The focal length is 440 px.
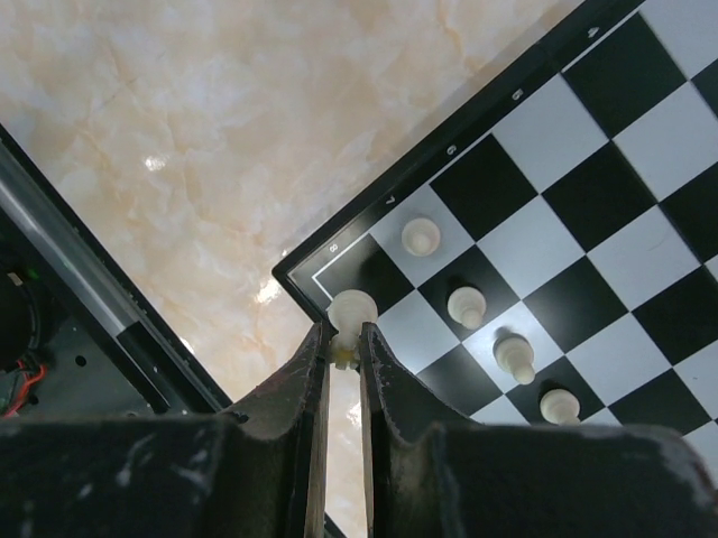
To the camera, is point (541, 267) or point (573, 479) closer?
point (573, 479)

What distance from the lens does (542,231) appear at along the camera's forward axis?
7.06 inches

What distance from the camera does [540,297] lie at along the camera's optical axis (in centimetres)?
18.6

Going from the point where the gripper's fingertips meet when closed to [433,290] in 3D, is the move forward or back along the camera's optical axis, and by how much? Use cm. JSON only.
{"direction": "forward", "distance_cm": 4.2}

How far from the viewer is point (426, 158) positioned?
0.585 ft

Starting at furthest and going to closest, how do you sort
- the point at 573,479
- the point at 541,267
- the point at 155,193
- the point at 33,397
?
the point at 33,397
the point at 155,193
the point at 541,267
the point at 573,479

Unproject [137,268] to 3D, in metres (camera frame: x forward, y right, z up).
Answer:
(0.224, -0.113, 0.002)

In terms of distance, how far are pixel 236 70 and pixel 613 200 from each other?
0.553 ft

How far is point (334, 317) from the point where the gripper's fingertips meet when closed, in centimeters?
0.8

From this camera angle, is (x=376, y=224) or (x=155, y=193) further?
(x=155, y=193)

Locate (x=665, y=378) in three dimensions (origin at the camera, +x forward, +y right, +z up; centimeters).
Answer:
(18.7, 13.2, -4.6)

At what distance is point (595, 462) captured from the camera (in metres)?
0.032

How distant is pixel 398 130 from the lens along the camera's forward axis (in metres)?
0.192

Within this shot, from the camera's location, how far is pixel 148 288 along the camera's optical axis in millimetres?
226

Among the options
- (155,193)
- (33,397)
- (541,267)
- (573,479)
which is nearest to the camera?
(573,479)

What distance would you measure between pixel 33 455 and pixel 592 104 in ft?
0.630

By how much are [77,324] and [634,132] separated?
269 millimetres

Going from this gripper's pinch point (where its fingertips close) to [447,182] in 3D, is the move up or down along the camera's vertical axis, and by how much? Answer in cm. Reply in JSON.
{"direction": "up", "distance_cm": 5.7}

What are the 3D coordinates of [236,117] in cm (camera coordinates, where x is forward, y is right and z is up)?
(19.9, -5.6, 7.1)

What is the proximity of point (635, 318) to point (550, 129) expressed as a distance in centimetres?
8.7

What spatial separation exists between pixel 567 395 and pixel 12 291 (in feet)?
0.859

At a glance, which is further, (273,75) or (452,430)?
(273,75)

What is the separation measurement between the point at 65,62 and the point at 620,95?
24.1cm

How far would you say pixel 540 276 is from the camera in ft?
0.602

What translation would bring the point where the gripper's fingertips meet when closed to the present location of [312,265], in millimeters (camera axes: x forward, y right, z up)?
(46, -17, 24)

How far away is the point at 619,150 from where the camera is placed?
168mm

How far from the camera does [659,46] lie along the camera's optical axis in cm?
15.9
